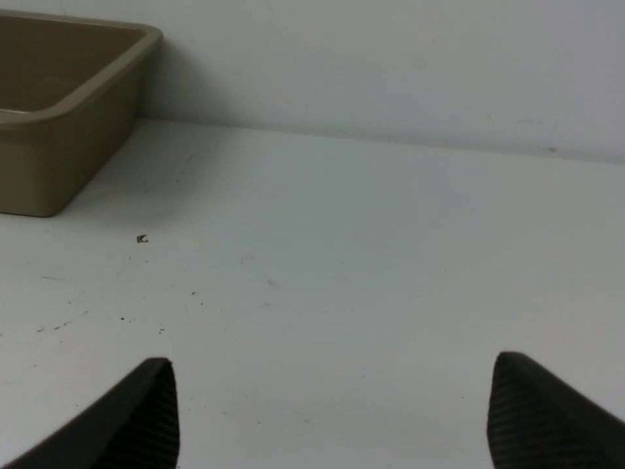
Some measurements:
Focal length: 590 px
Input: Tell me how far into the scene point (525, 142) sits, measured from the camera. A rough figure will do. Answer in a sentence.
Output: I'd estimate 581mm.
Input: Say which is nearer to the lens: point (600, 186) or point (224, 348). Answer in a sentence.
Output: Point (224, 348) is closest.
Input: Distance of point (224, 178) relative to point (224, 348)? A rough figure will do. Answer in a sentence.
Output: It's about 199mm.
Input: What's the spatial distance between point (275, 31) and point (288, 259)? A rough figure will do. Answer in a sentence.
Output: They're about 238mm apart.
